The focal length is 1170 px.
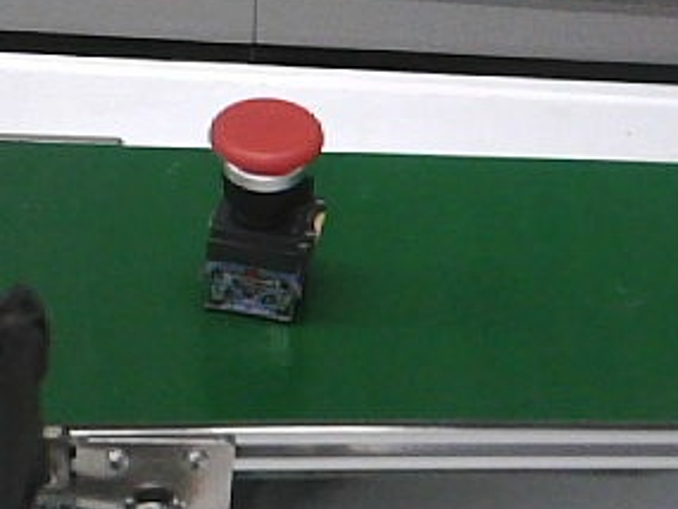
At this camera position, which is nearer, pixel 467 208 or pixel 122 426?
pixel 122 426

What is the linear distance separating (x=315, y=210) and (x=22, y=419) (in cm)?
29.7

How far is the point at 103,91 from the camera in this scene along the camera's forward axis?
645 millimetres

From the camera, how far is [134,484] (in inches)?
15.63

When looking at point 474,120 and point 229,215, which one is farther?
point 474,120

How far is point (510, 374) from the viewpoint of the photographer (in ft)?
1.365

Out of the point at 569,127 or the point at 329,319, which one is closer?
the point at 329,319

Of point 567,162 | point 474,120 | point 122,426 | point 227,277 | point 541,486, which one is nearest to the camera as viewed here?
point 122,426

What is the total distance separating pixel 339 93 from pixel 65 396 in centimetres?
31.2

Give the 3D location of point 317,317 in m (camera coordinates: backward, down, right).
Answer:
(-0.431, 0.022, -0.008)

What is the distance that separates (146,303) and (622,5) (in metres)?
0.362

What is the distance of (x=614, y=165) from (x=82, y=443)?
25.8 centimetres

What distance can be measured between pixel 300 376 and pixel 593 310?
116 millimetres

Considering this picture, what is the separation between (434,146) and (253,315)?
0.233 metres

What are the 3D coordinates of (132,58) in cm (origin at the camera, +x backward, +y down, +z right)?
(-67.5, -11.3, -11.9)

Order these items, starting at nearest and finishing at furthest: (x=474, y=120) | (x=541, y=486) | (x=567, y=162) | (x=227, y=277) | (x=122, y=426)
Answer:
(x=122, y=426), (x=227, y=277), (x=541, y=486), (x=567, y=162), (x=474, y=120)

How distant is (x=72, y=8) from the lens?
65.7 centimetres

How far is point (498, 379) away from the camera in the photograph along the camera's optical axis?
0.414 metres

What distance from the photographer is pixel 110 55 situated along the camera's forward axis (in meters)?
0.675

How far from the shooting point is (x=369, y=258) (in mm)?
457

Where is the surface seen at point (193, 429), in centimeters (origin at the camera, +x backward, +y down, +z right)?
(-38.9, 5.5, -4.6)

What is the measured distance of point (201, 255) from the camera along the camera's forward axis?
0.451 metres

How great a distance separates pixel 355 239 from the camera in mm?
464
